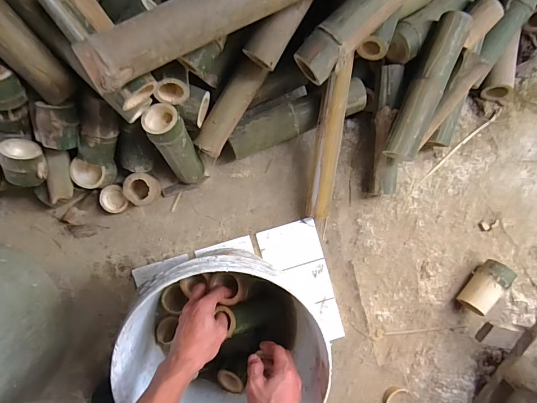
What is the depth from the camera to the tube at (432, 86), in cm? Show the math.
Opposite edges: (461, 11), (394, 160)
Physical span parallel to the image plane ≈ 32.3 cm
Span in the image = √((461 − 394)² + (160 − 11)²) = 163 px
Focal length ≈ 350 px
Distance from the camera = focal length × physical span ÷ span in the image = 350 × 32.3 ÷ 163 = 69.4 cm
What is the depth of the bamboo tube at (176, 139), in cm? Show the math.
Opposite edges: (151, 105), (197, 183)
Physical span parallel to the image plane ≈ 17.1 cm
Span in the image = √((197 − 151)² + (183 − 105)²) = 91 px
Distance from the camera = focal length × physical span ÷ span in the image = 350 × 17.1 ÷ 91 = 65.8 cm
